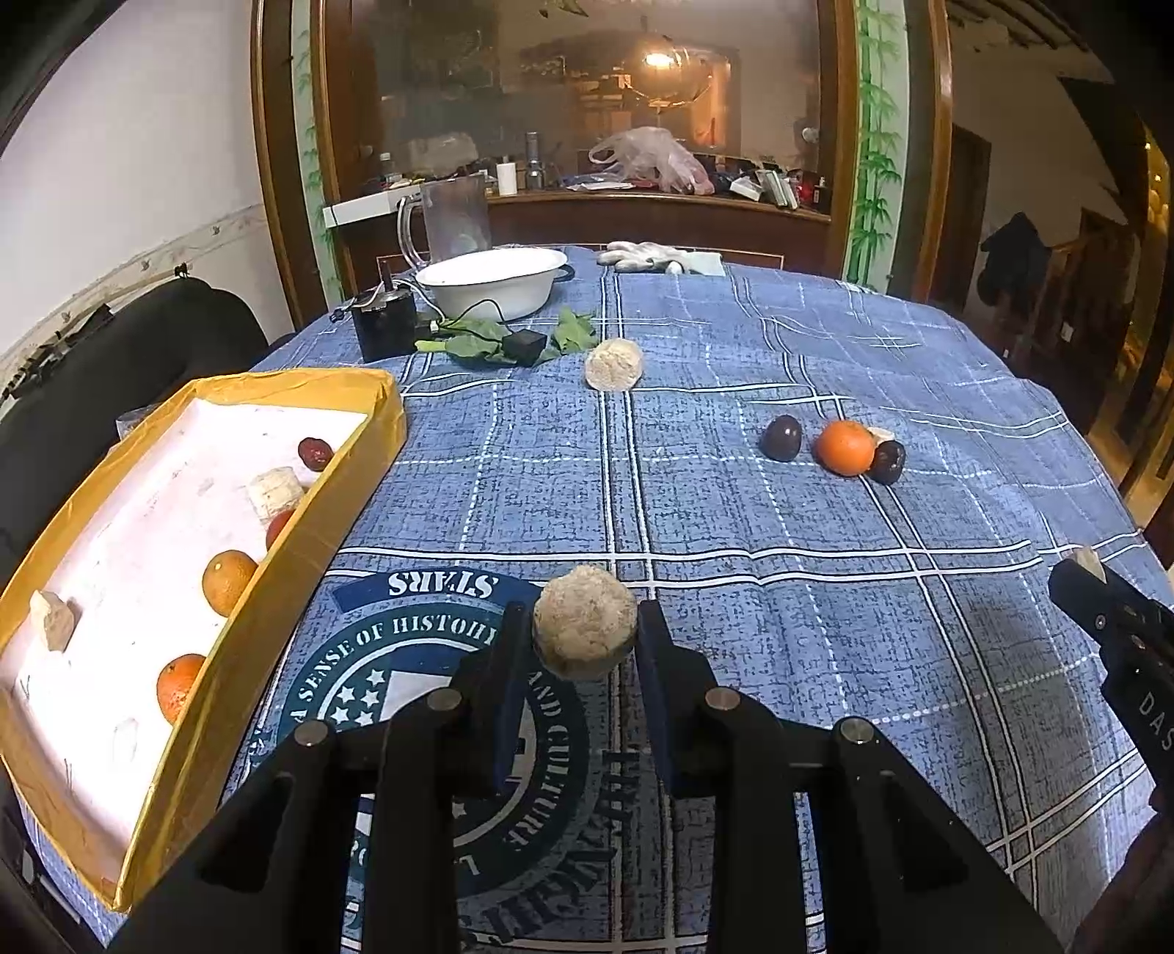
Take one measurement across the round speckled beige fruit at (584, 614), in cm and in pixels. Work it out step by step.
Physical size ≈ 3.1 cm
Edge pixels: (584, 566), (584, 679)
Apparent size = 679 - 566 = 113 px
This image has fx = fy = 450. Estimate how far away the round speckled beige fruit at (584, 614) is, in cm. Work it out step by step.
Depth = focal length × physical size / apparent size = 450 × 3.1 / 113 = 12.3 cm
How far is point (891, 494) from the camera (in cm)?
22.2
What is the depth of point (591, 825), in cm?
11.4
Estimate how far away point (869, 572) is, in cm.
18.3
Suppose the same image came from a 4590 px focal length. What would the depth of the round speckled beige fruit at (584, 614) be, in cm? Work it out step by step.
Depth = focal length × physical size / apparent size = 4590 × 3.1 / 113 = 125.9 cm
